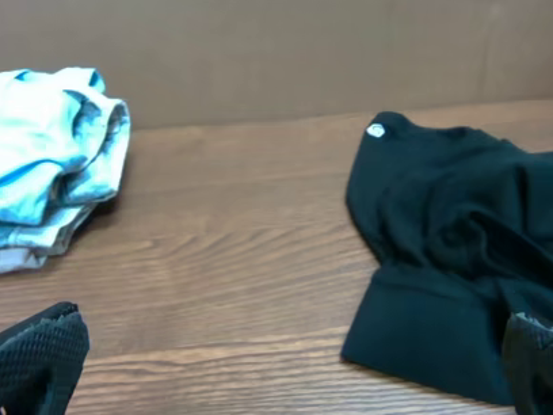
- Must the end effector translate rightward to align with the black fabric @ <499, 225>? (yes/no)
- Yes
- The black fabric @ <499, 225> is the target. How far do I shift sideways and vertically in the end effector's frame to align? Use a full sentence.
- The alignment correction needed for the black fabric @ <499, 225> in the gripper's frame is 5.7 in right and 4.0 in down.
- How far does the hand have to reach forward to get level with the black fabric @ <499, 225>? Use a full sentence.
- The black fabric @ <499, 225> lies ahead of the gripper tips, along the gripper axis, by 7.8 in.
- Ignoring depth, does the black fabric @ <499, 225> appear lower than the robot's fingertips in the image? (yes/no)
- No.
